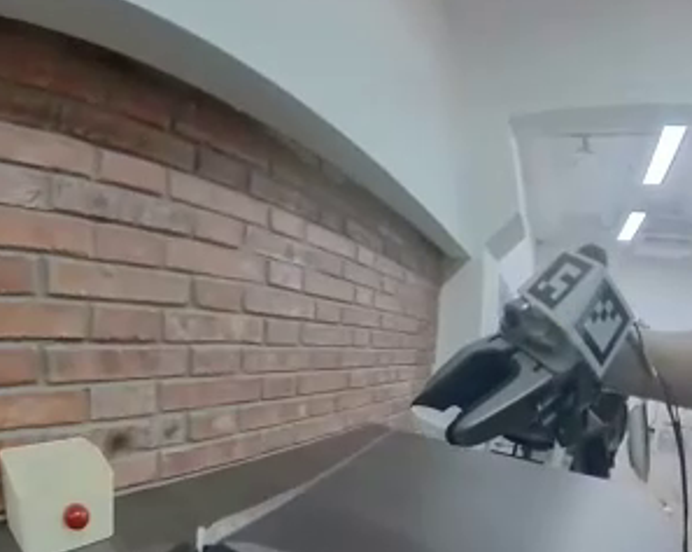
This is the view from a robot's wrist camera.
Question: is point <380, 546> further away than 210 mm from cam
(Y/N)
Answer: Y

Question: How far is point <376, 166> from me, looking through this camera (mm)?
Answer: 887

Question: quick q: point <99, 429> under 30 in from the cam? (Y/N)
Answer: Y

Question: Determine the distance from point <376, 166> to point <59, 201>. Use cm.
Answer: 69.0

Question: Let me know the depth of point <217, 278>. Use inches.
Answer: 23.5

